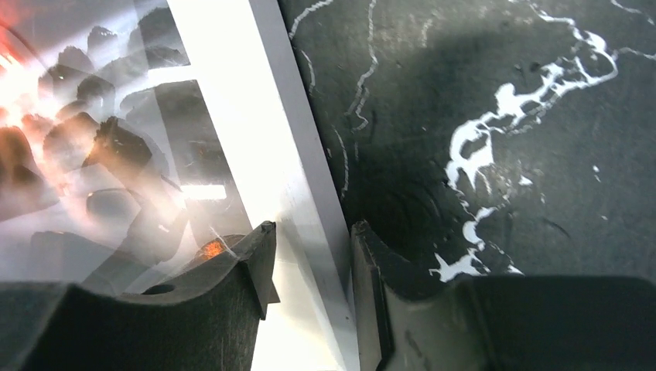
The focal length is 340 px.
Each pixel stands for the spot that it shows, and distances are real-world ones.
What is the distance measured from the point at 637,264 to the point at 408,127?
3.88 inches

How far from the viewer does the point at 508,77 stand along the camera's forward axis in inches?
4.54

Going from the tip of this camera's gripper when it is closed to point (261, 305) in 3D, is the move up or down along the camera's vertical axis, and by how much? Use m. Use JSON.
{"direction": "down", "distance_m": 0.022}

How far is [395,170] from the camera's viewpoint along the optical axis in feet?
0.46

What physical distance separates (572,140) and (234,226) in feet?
0.48

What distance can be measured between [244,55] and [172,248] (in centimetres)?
11.4

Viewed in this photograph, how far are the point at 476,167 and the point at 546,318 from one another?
10.6cm

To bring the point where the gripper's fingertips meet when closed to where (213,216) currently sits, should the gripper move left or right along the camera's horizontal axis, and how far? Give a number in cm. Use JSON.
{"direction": "left", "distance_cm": 5.0}

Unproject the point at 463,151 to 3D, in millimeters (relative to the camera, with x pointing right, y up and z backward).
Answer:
(52, 14, -128)

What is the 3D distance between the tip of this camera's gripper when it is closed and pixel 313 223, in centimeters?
0.7

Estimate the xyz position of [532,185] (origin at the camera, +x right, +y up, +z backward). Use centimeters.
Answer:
(7.6, 0.1, -12.5)

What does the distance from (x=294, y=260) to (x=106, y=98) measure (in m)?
0.12

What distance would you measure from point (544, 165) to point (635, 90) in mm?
34

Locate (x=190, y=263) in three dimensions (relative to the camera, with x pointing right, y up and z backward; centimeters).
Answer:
(-7.5, -4.1, -18.2)

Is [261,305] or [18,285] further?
[261,305]

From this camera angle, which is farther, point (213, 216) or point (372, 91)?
point (213, 216)

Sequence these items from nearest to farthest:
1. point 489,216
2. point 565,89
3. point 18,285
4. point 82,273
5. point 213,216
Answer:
point 18,285 < point 565,89 < point 489,216 < point 213,216 < point 82,273

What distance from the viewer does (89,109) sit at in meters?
0.17

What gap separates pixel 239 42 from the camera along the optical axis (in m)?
0.13

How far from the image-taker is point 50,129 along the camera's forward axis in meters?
0.18

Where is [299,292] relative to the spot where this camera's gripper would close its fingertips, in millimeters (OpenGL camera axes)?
(-6, -33, -14)

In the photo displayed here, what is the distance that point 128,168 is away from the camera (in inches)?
6.86

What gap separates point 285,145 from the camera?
0.13 meters

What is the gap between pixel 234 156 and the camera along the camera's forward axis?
149mm

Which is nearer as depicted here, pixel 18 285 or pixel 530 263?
pixel 18 285

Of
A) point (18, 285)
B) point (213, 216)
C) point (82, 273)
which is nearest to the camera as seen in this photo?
point (18, 285)

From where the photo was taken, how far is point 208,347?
6.4 cm
